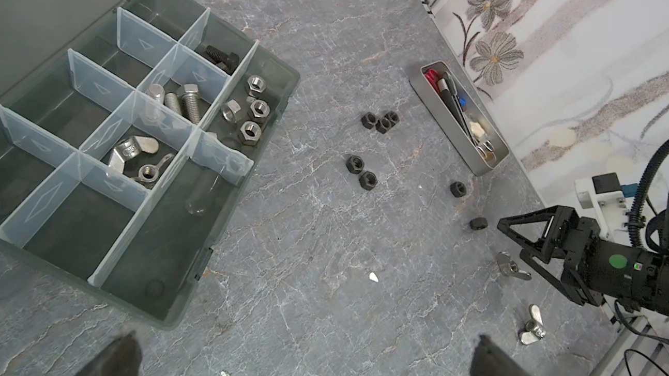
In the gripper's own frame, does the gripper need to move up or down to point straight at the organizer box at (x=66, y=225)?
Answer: down
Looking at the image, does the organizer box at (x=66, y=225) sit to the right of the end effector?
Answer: nope
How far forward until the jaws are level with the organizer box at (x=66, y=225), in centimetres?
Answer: 17.6
